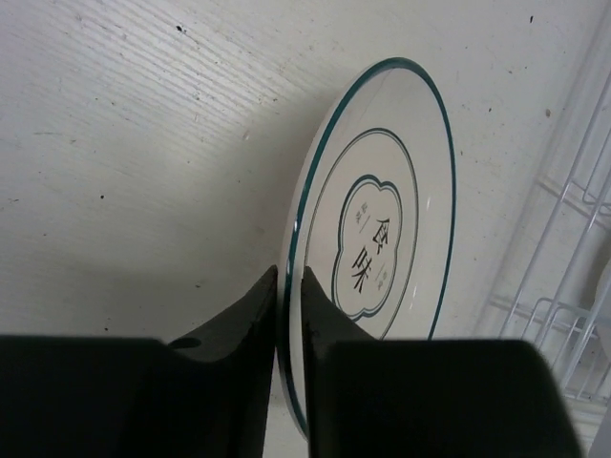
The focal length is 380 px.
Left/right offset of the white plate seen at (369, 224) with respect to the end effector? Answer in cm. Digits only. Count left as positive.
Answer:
-4.4
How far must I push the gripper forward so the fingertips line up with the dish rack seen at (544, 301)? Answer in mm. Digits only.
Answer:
91
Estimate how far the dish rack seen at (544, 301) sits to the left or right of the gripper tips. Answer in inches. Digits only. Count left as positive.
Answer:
-9.0
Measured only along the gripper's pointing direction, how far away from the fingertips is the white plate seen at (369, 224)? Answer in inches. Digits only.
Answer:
2.5
